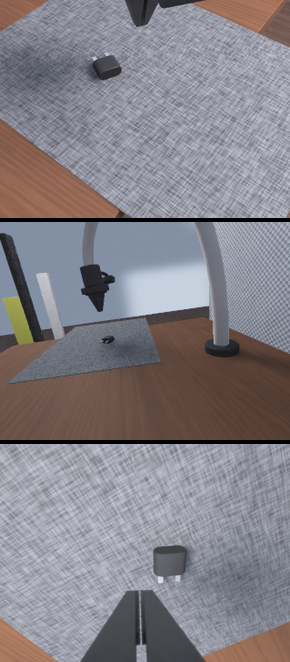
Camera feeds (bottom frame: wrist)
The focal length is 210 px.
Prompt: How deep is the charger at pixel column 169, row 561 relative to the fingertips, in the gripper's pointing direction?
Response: Around 95 millimetres forward.

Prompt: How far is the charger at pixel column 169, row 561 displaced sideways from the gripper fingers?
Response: 36 millimetres to the right, approximately.

